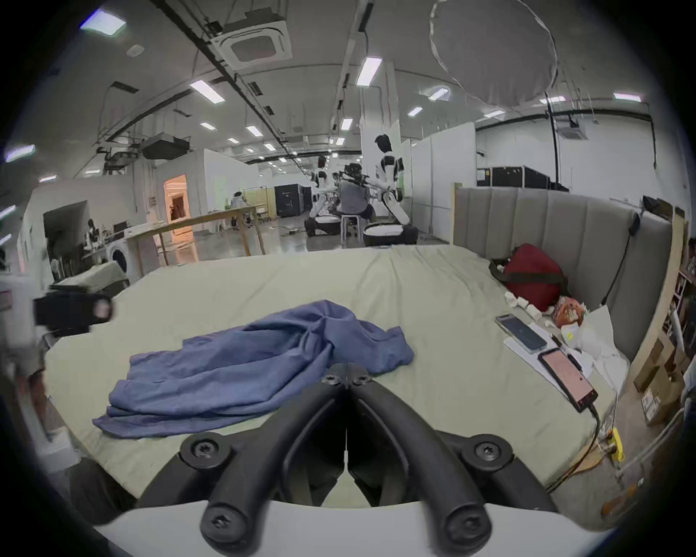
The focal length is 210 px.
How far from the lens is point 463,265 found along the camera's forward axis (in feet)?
2.56

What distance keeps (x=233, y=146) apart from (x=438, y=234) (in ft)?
27.03

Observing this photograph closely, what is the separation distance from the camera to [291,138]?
22.411 ft

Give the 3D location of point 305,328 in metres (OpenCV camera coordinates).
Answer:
(-0.078, 0.090, 0.362)

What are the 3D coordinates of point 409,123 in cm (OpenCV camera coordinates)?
(245.4, -619.1, 646.6)

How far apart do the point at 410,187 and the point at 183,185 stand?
24.094ft

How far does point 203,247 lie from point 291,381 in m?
5.58

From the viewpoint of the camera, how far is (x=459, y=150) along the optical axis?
2183 millimetres

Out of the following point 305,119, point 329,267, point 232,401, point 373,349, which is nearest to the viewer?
point 232,401

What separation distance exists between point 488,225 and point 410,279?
1.673 feet

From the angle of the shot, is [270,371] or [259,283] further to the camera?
[259,283]

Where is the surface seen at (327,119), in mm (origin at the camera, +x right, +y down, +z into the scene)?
(-803, -6247, 6522)

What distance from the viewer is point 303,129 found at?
6.71 meters

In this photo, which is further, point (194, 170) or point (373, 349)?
point (194, 170)

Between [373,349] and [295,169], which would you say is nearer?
[373,349]

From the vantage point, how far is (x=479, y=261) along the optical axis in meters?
0.81

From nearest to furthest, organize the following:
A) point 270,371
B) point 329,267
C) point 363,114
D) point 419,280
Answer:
point 270,371 < point 419,280 < point 329,267 < point 363,114

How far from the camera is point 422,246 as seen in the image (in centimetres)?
111.5

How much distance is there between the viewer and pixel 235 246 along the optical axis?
4.16 m

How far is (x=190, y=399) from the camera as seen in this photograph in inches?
8.82

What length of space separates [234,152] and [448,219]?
8229 millimetres

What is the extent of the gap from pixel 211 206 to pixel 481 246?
7492 millimetres

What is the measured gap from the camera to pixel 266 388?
266 millimetres
